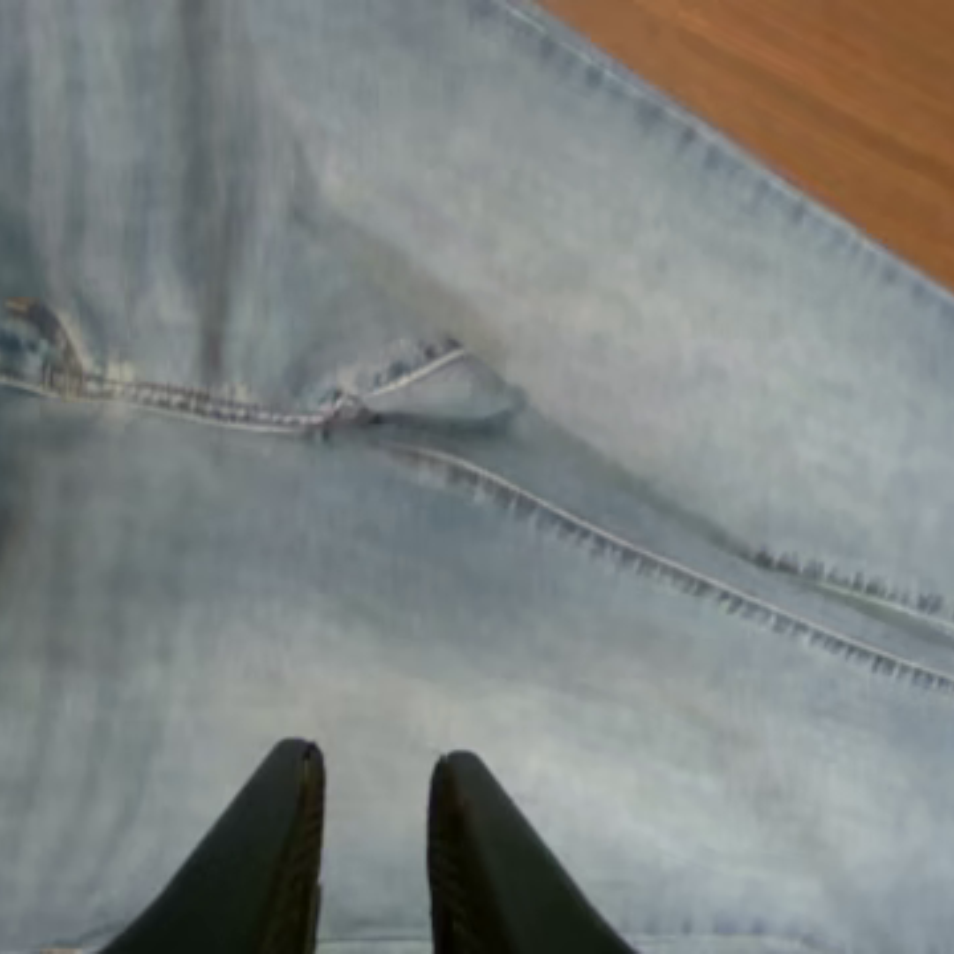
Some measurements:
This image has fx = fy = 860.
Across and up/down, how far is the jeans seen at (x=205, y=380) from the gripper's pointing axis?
You'd move 6.4 cm left and 3.5 cm down.
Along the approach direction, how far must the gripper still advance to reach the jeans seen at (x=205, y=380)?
Looks like 22.9 cm.
